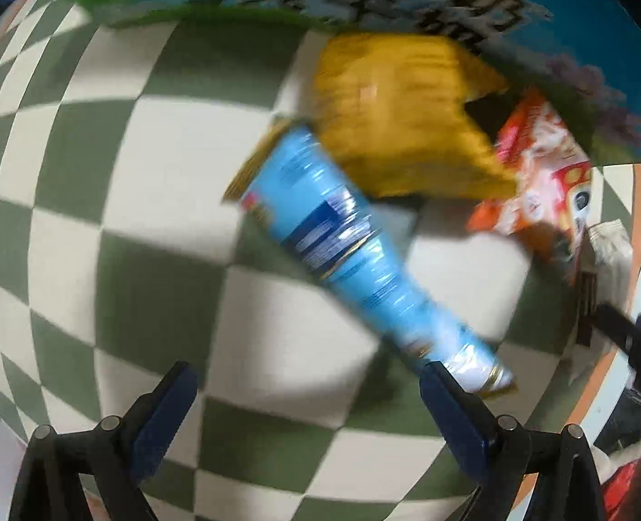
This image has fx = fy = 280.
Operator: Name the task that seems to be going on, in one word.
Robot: Grasping
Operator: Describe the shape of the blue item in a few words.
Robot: Long, narrow and roughly tube-like
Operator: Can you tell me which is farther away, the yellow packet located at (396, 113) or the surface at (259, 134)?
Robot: The surface at (259, 134)
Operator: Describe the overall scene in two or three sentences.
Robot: Several packaged items, including a long blue packet, a crumpled gold-yellow one and a red and white one, lie on a green and white checkered surface. Two dark gripper fingers reach in from the bottom of the view. The image is slightly blurred, and a colourful printed item is partly visible along the top.
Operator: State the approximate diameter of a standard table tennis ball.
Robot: About 40 millimetres
